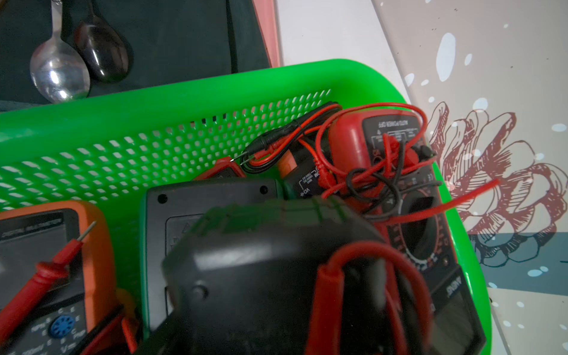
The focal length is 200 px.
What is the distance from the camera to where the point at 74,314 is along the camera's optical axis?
4.08 inches

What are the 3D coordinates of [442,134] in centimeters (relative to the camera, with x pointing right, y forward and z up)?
(28.1, 35.7, 7.2)

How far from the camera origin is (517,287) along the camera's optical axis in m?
0.321

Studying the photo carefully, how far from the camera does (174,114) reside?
0.388 feet

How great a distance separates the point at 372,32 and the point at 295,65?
28.8 centimetres

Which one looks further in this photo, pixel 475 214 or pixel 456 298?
pixel 475 214

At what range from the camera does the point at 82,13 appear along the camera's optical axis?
188 millimetres

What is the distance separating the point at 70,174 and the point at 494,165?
1.607 ft

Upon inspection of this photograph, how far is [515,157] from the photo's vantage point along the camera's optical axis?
29.0 cm

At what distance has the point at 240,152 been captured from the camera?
0.587 ft

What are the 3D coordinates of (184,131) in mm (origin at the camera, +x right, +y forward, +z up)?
(-65, 131, 28)

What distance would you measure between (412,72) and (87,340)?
50.5cm

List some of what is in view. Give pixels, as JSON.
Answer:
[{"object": "black multimeter", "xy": [260, 277]}]

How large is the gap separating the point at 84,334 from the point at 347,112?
0.190 meters

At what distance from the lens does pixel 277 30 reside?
270 millimetres

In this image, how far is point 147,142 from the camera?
124mm

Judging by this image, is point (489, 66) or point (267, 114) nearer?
point (267, 114)

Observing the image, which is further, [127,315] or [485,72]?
[485,72]
